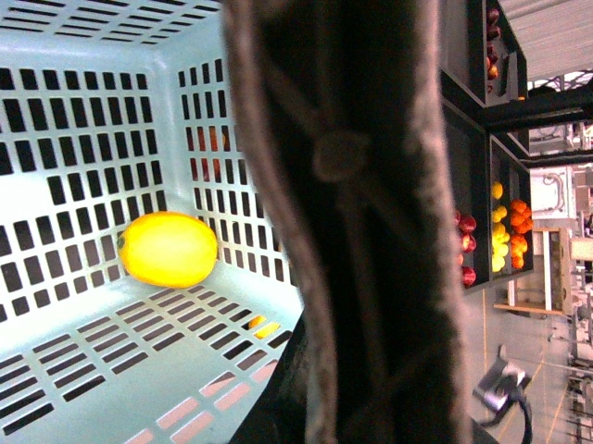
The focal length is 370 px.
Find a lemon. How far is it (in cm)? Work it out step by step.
Location: (169, 250)
Opposite edges: (119, 249), (218, 249)
Size in the image = 218 - 119 = 99 px
Actual size ≈ 8.1 cm
Depth = focal length · actual size / size in the image = 370 · 8.1 / 99 = 30.3 cm
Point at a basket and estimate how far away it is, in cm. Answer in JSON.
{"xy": [83, 55], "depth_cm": 27.4}
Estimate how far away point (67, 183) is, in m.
0.279
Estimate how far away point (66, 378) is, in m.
0.243
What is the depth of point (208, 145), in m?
0.311
